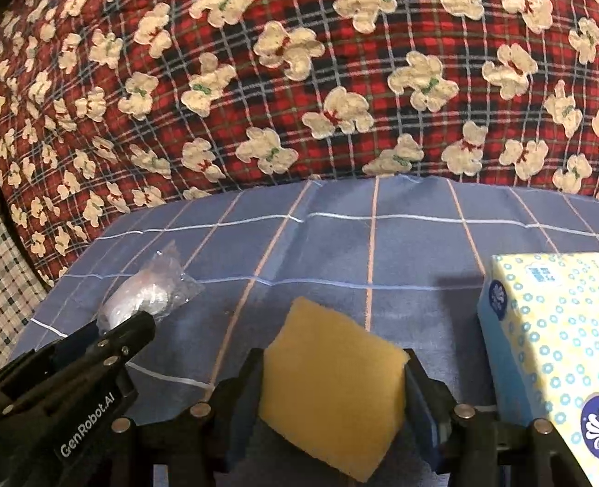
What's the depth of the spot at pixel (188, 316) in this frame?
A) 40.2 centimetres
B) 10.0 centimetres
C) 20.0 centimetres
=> C)
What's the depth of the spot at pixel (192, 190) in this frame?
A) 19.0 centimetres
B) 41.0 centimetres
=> B)
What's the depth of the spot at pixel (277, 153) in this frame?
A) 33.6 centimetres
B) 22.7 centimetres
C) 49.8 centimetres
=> A)
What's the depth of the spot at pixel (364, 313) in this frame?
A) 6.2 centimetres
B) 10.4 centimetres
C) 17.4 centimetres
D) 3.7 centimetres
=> C)
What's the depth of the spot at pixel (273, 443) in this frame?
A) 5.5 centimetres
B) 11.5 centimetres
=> B)
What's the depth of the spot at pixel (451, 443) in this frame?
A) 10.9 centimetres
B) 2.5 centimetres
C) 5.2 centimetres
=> C)
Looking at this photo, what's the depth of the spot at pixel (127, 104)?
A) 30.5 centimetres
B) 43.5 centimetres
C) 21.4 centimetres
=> A)
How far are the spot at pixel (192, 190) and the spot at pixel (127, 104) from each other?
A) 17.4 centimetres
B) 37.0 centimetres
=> A)
